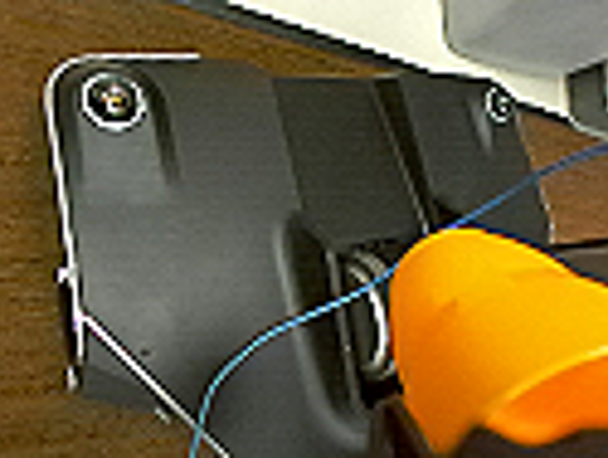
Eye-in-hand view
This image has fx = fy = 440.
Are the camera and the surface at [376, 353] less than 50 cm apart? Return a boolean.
True
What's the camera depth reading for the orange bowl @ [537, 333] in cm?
11.4 cm.
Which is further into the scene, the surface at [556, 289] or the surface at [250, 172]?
The surface at [250, 172].
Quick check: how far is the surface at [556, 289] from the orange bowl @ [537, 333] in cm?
2.1 cm.
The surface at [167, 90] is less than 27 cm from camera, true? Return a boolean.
False
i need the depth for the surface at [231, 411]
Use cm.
40.1 cm.
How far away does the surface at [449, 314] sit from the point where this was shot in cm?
14.1 cm.
